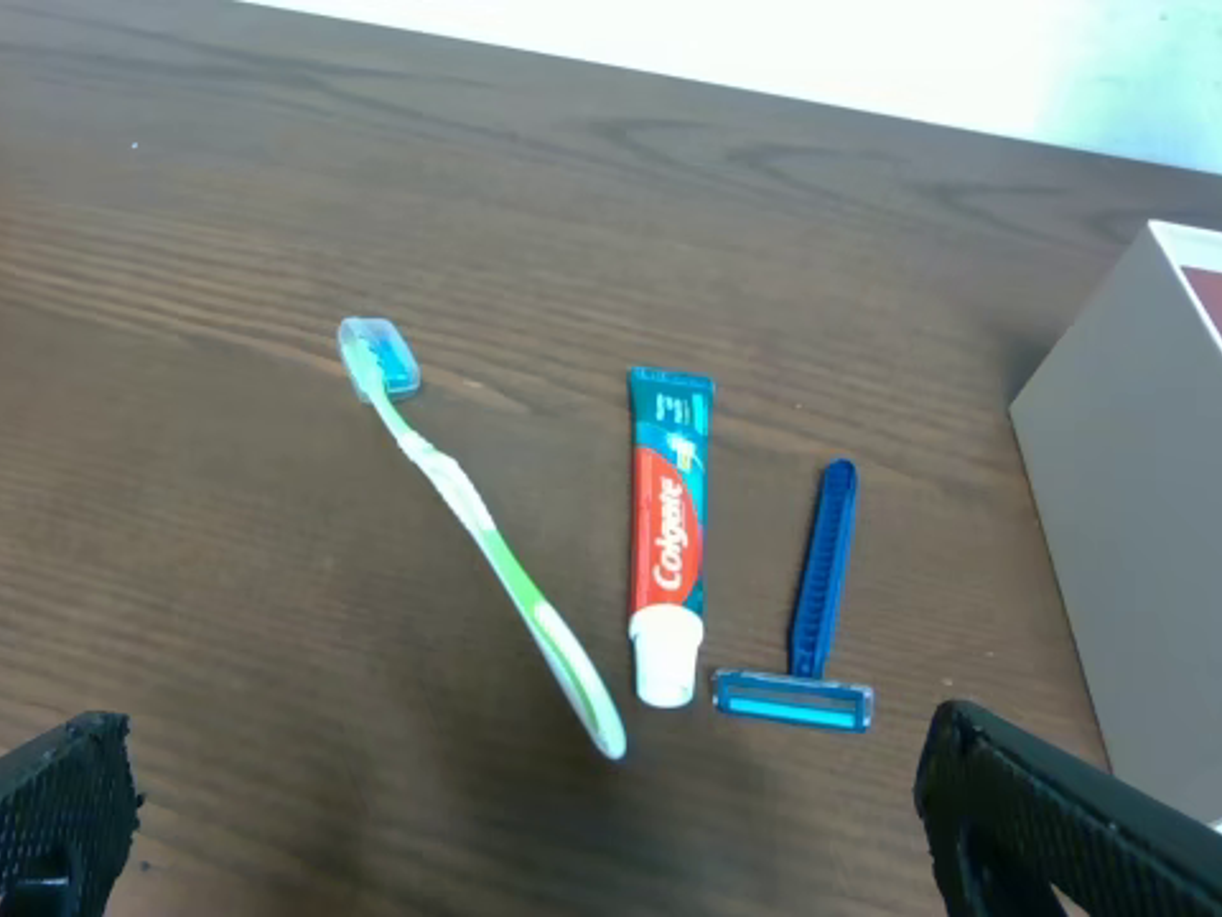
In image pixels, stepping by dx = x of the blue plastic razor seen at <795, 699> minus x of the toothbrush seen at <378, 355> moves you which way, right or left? right
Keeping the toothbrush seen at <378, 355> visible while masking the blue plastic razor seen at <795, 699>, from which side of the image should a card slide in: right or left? right
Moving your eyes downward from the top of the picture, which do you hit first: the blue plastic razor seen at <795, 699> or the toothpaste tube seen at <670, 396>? the toothpaste tube
